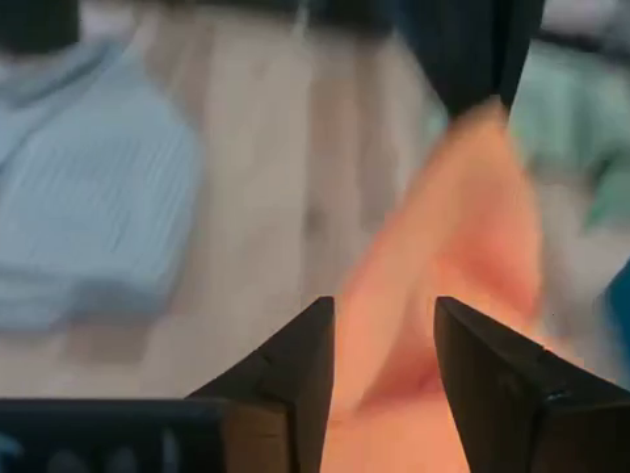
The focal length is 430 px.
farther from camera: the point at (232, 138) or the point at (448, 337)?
the point at (232, 138)
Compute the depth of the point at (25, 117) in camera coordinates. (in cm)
32.5 centimeters
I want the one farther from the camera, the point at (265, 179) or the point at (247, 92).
the point at (247, 92)
